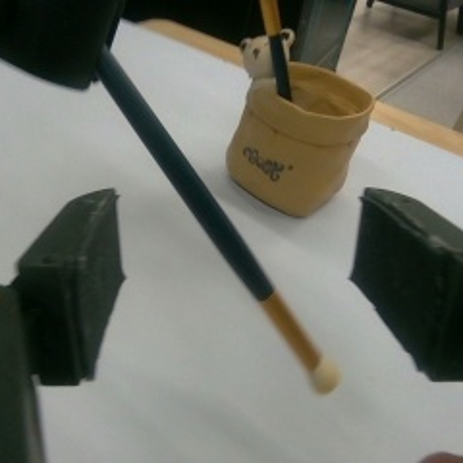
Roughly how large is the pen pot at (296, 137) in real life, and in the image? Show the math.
True size ≈ 9.9 cm
Edge pixels: (268, 203), (324, 70)
Size in pixels = √((324 − 268)² + (203 − 70)²) = 144 px
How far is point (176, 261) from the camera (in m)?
0.247
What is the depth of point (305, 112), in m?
0.237
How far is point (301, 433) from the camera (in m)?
0.181
